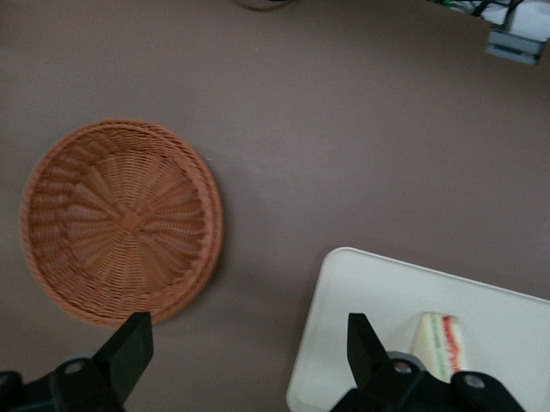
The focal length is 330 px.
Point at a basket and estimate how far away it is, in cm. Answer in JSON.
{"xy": [120, 220], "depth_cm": 50.8}
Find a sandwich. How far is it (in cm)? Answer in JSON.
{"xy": [440, 344], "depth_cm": 46.1}
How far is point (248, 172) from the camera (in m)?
0.506
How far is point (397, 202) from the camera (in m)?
0.495
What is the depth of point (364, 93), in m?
0.499
